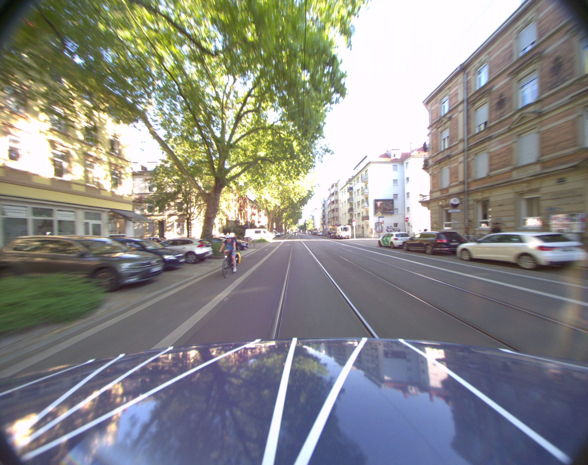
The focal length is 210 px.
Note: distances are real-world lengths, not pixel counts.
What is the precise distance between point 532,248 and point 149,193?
44199mm

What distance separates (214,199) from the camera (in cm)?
1527

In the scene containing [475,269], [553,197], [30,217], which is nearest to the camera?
[475,269]

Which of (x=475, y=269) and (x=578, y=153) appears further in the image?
(x=578, y=153)

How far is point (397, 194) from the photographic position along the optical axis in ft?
128

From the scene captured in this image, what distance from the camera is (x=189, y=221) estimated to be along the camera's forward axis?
32759mm

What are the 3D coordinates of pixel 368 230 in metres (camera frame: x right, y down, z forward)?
(14.72, -0.80, 41.74)

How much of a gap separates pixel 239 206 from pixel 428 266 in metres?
62.4

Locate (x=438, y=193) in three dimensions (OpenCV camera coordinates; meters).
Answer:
(14.54, -4.16, 20.94)

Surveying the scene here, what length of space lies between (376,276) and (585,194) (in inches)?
499

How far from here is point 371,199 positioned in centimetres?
3938

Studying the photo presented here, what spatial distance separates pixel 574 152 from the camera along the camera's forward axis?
10.9 meters

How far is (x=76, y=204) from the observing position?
16.3 metres

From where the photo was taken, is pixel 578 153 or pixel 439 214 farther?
pixel 439 214

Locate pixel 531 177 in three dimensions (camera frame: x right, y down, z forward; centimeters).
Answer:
(1455, -352, 1269)

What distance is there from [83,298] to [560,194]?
21035 millimetres

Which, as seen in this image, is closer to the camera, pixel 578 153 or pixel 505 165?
pixel 578 153

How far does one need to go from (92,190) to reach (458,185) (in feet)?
104

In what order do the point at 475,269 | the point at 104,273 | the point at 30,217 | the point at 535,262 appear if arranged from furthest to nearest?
the point at 30,217 → the point at 475,269 → the point at 535,262 → the point at 104,273

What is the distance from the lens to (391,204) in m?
38.4

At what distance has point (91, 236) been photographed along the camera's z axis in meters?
17.4

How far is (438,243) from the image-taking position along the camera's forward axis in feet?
41.0

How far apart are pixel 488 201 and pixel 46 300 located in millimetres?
24515
